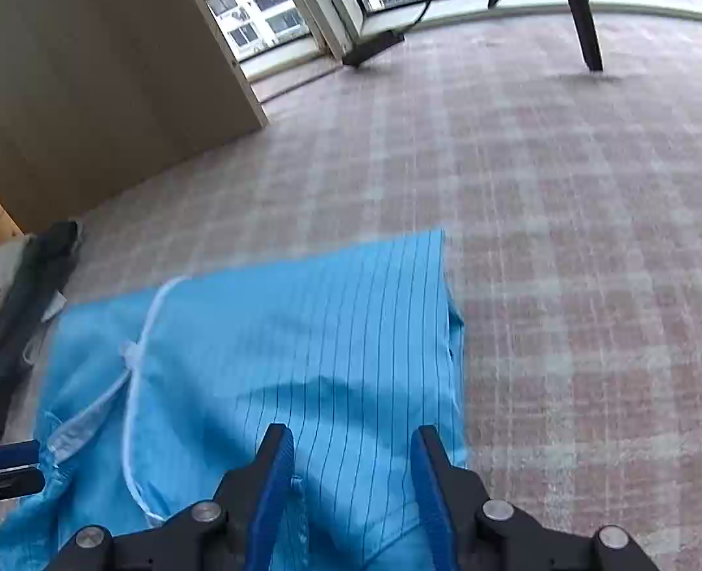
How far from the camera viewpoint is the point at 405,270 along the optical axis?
0.163 m

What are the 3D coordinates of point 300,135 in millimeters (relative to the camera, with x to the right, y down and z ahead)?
(-44, -132, 333)

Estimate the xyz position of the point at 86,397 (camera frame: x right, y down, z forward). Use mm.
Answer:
(-165, 65, 204)

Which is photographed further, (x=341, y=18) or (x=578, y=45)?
(x=341, y=18)

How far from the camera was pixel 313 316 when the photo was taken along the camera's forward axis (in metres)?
0.163

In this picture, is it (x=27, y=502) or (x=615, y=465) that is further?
(x=27, y=502)

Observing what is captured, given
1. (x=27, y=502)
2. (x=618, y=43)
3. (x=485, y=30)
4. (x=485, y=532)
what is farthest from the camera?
(x=485, y=30)

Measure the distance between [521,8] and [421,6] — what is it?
4.51 inches

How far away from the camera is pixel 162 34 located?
0.977 feet

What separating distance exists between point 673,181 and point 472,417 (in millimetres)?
186

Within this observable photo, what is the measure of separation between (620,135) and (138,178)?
1.599 ft

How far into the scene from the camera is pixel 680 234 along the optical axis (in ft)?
0.521

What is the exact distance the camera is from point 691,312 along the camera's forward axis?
0.453ft

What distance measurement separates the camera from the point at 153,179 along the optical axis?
422mm

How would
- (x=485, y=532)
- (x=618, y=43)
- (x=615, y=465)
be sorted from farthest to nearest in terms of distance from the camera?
(x=618, y=43)
(x=615, y=465)
(x=485, y=532)

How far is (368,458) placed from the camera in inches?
4.77

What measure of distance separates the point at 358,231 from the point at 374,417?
13.5 cm

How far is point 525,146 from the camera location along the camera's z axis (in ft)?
0.752

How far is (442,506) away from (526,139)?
233 millimetres

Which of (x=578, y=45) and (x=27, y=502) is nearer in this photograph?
(x=27, y=502)

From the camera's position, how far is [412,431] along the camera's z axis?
0.124m

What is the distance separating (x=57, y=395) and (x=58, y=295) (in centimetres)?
21.8

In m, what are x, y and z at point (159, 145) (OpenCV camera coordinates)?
(-0.211, -0.161, 0.393)
